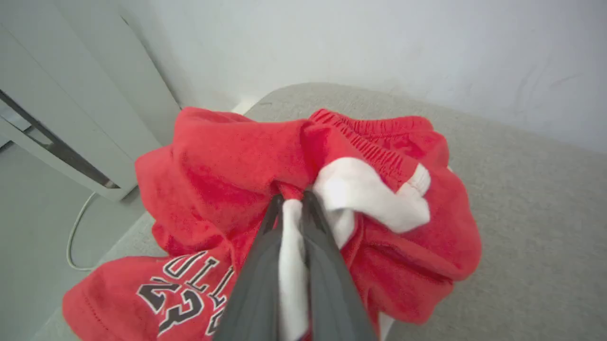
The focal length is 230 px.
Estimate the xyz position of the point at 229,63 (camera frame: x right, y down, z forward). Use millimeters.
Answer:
(-169, -268, 525)

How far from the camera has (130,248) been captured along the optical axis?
179 mm

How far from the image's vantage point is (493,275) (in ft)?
0.420

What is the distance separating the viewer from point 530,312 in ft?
0.377

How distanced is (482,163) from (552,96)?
0.749 ft

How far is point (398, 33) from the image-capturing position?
1.041 feet

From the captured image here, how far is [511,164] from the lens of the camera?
174mm

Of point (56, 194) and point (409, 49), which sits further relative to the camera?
point (56, 194)

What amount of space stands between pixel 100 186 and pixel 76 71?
29.0 centimetres

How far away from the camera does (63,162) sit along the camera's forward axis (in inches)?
19.92

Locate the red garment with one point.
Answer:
(223,161)

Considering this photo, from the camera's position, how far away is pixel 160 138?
74.1 cm

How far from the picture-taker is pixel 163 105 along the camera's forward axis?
2.419ft

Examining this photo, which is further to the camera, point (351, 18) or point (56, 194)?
point (56, 194)

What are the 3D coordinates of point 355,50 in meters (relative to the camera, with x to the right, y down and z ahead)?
(0.082, -0.208, 0.365)

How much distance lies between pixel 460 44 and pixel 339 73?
0.600 ft

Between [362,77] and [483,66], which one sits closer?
[483,66]

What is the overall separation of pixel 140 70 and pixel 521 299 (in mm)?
853
